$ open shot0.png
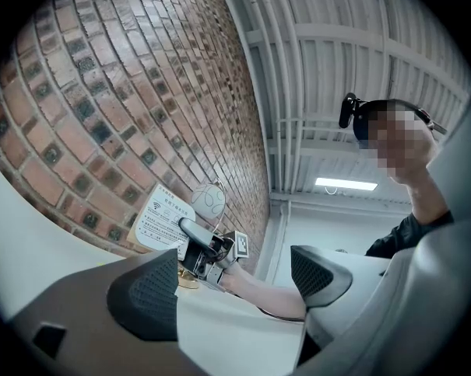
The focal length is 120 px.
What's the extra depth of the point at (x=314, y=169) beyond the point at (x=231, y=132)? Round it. Roughly 1.51 metres farther from the camera.
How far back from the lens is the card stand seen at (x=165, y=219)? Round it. I'd say 0.20 metres.
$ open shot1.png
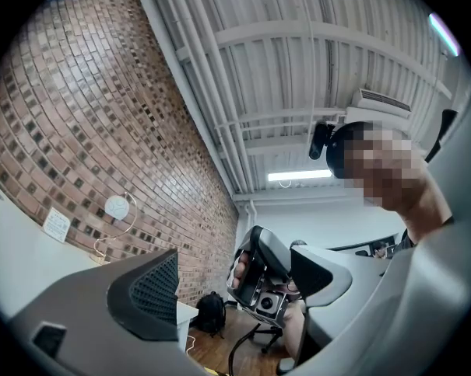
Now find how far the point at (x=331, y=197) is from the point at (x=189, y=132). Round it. approx 3.45 metres
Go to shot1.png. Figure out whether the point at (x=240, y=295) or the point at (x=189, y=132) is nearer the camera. I'd say the point at (x=240, y=295).
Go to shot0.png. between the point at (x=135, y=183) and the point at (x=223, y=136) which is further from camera It's the point at (x=223, y=136).
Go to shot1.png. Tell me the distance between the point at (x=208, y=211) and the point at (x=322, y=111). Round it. Around 2.23 metres, point to point.
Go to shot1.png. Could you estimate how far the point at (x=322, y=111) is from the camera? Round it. The depth is 1.29 metres.
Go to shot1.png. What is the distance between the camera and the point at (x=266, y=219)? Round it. Estimated at 2.92 metres.
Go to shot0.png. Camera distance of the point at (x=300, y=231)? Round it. 2.54 metres or so.
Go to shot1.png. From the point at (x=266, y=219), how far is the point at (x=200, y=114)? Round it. Around 2.71 metres.
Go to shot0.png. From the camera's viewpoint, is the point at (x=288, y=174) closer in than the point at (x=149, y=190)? no
